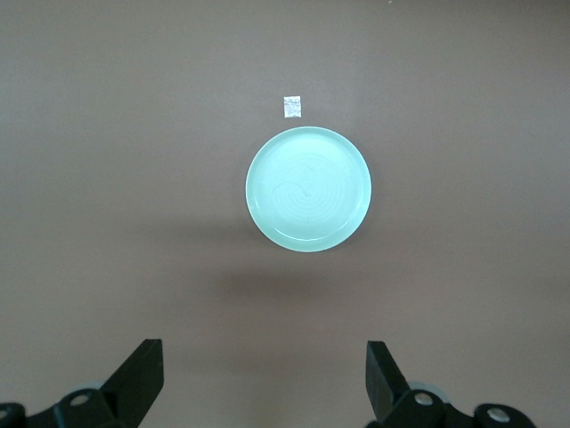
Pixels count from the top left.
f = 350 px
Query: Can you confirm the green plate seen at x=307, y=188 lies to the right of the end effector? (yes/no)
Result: yes
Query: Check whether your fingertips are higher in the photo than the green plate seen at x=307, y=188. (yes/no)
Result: no
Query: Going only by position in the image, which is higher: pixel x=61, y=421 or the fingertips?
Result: the fingertips
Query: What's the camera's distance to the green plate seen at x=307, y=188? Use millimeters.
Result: 513 mm
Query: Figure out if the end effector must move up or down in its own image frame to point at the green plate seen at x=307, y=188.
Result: up
